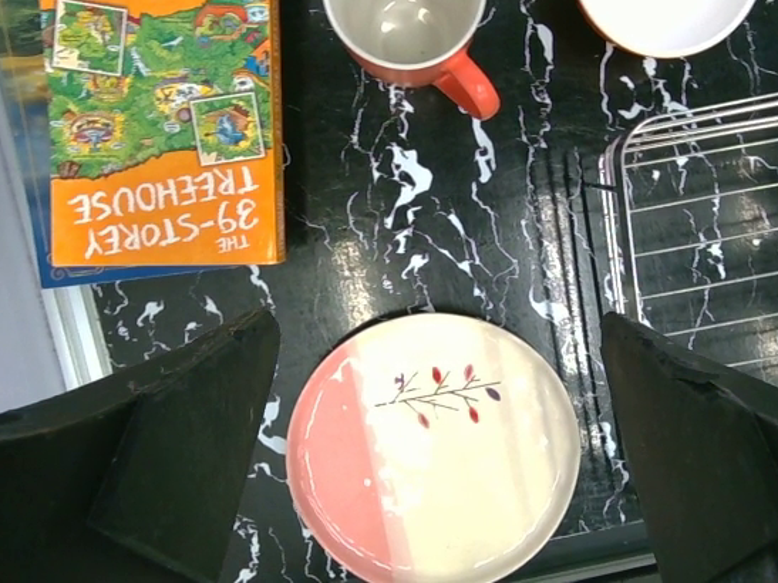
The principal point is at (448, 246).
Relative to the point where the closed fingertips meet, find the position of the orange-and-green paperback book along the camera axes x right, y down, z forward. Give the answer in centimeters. -16.4, -15.5, 16.7
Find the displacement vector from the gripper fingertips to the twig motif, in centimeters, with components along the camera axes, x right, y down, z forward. -0.7, 8.9, 24.6
